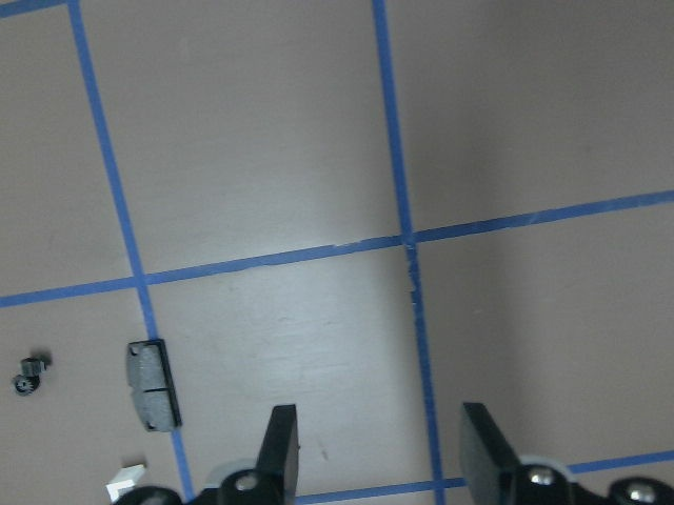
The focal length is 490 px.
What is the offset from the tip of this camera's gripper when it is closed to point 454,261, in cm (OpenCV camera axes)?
(8.6, -5.2, 25.8)

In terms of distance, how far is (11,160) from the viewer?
16.50 inches

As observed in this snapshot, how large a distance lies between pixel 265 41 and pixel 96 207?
20.3 cm

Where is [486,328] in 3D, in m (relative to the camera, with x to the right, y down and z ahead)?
(0.128, 0.065, 0.429)

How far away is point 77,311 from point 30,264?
59 millimetres

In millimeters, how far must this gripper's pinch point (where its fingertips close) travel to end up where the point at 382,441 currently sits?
320

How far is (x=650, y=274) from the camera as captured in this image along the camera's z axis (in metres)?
0.412

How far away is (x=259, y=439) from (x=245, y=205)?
0.221 metres

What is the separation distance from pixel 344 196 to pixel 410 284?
0.095 m

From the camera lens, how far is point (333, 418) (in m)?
0.454

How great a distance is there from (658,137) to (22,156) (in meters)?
0.528

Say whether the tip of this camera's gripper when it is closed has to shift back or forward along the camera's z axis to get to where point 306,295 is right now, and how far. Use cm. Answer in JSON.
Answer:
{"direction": "forward", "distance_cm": 27.1}

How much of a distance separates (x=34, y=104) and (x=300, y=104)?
0.225m

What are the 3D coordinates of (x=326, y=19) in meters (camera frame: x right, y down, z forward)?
(-0.010, -0.185, 0.383)

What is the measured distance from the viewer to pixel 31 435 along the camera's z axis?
47.4 centimetres

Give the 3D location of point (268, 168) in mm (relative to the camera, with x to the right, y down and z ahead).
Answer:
(-60, -72, 410)

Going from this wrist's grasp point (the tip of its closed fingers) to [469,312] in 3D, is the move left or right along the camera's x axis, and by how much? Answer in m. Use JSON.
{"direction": "right", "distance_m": 0.101}

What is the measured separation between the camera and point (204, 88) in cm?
39.9

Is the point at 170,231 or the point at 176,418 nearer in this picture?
the point at 170,231

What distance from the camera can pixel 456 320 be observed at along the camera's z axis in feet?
1.407

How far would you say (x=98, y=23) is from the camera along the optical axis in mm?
392

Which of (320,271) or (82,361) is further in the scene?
(82,361)

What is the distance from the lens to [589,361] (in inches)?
16.96

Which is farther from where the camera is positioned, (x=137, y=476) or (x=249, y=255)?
(x=137, y=476)

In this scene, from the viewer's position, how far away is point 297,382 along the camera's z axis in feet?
1.471
